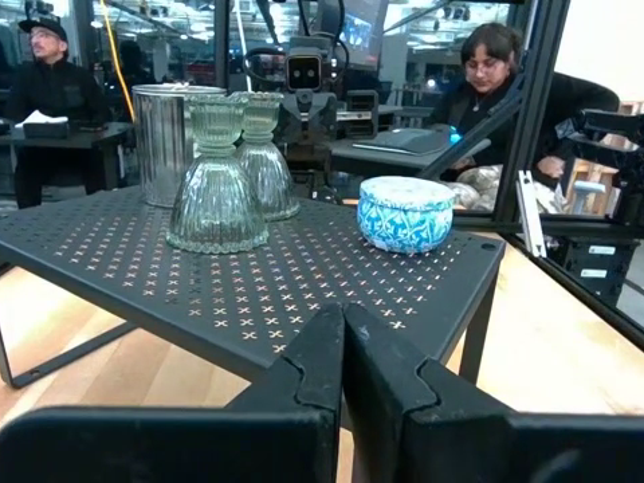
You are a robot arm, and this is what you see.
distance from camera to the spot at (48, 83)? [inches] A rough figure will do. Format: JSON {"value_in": 100}
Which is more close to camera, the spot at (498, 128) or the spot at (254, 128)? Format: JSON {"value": "spot at (254, 128)"}
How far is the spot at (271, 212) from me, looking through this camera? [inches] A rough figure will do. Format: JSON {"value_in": 13}
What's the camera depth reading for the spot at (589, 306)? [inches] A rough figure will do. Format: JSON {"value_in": 23}
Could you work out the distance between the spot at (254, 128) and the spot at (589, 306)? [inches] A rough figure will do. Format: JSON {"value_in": 20}
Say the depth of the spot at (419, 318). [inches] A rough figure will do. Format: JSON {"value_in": 8}
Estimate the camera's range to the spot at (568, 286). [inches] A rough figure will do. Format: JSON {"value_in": 25}
